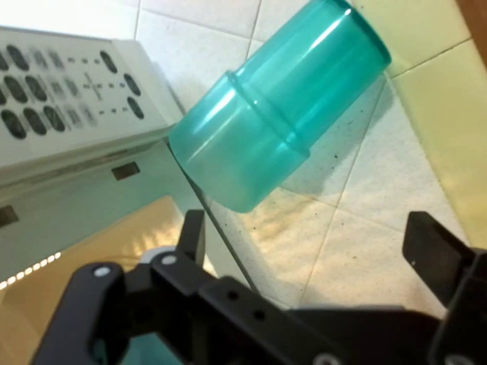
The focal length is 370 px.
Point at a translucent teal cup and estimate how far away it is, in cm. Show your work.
Location: (242, 140)
Edges: (195, 182), (365, 22)
Apparent size = √((365 − 195)² + (182 − 22)²) = 233 px
Real size ≈ 14.3 cm
Depth = focal length × real size ÷ apparent size = 370 × 14.3 ÷ 233 = 22.7 cm
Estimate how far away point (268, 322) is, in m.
0.08
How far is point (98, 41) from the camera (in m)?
0.27
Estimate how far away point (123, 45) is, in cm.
29.3
